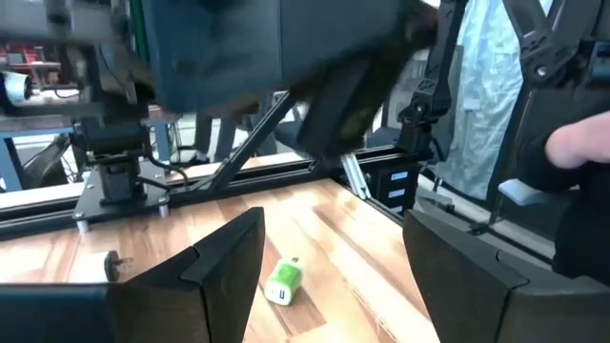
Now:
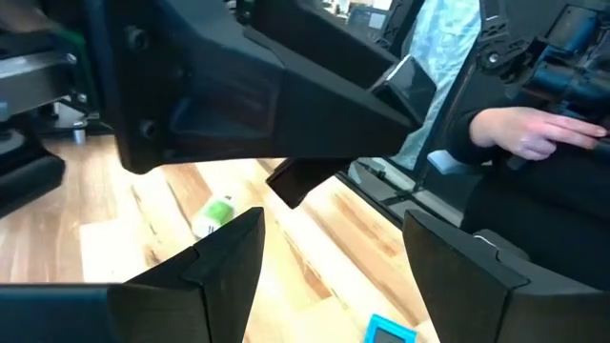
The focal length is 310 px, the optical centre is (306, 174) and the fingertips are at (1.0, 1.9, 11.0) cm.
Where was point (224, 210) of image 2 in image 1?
[292, 273]
